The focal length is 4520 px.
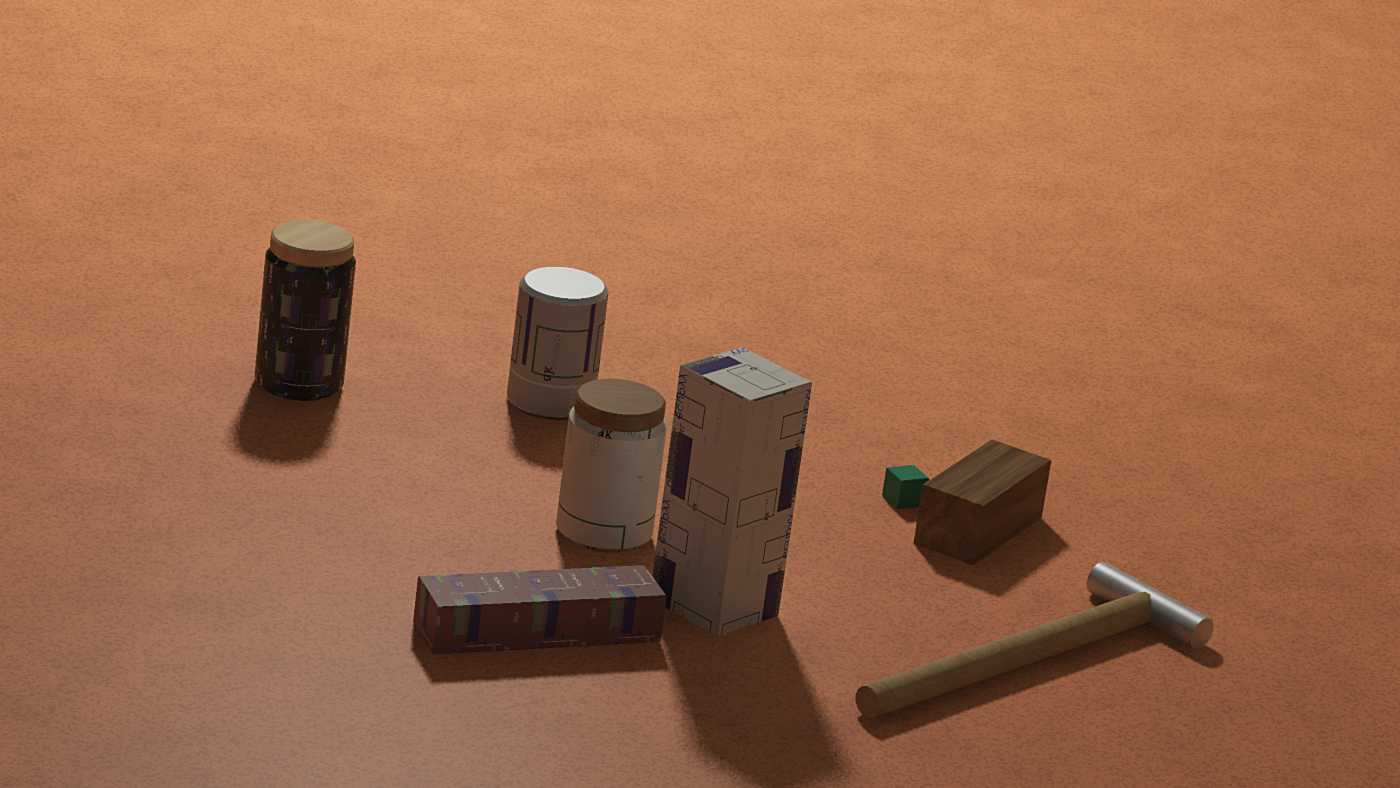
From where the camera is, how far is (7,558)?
340.3 cm

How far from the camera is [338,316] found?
3705 millimetres

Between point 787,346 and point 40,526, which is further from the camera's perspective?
point 787,346

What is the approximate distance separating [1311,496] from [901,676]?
59.4 cm

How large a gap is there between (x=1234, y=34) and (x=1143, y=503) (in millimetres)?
1264

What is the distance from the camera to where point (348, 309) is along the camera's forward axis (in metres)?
3.716

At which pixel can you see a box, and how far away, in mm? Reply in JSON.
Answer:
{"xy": [730, 489], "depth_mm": 3383}

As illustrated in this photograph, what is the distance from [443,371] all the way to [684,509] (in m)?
0.458

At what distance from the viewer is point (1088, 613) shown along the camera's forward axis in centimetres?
348.6

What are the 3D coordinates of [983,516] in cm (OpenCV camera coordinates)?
(22.5, 9.7, 358.4)

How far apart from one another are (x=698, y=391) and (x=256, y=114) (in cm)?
105.6

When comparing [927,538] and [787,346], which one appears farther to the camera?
[787,346]

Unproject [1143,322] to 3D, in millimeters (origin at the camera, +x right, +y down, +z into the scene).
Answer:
(403, -65, 4111)

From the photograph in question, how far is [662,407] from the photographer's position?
11.525 feet

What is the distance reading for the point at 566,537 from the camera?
3546 mm

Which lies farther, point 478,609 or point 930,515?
point 930,515

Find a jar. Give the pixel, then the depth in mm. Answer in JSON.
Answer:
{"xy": [612, 465], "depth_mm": 3502}

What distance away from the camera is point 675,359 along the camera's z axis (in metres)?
3.902

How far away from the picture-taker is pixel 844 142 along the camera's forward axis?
4.443 metres
